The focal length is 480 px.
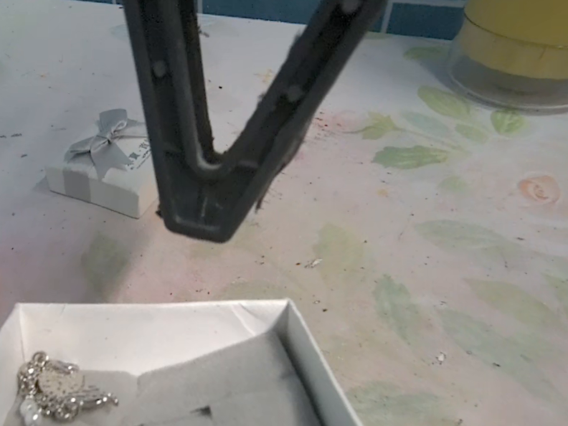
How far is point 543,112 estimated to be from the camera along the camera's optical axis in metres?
0.434

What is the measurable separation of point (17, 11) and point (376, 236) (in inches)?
19.20

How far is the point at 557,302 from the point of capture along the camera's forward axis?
28.9cm

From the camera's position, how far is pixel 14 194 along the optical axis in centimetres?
30.0

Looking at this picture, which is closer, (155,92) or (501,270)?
(155,92)

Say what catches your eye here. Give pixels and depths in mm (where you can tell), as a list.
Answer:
- necklace (63,391)
- table (443,247): 310 mm

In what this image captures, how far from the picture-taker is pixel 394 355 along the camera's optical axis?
0.246 metres

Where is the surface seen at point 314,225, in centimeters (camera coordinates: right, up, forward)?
(1.5, -0.9, 31.1)

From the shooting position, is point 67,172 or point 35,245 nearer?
point 35,245

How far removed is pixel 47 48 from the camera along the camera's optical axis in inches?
18.50

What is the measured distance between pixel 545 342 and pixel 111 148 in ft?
0.840

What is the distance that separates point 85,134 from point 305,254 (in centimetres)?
19.6

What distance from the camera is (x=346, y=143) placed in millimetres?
382

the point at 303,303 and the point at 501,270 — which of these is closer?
the point at 303,303

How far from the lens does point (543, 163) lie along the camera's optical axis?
0.386 metres

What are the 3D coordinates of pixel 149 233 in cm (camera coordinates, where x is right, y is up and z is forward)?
(-8.3, -1.2, 28.8)

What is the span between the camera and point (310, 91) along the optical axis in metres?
0.111

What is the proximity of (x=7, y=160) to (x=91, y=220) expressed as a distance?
0.326 feet
